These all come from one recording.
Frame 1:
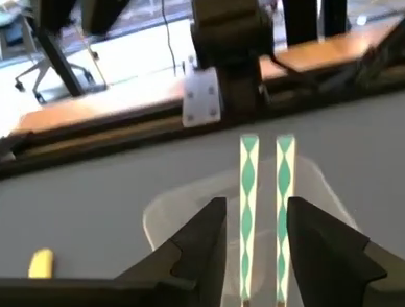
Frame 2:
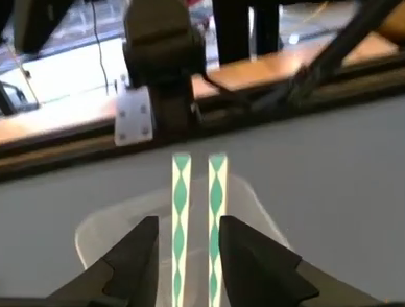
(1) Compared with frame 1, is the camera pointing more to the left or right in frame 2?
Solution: right
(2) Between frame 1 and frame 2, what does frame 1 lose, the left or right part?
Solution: right
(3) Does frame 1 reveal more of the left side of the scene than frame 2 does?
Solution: yes
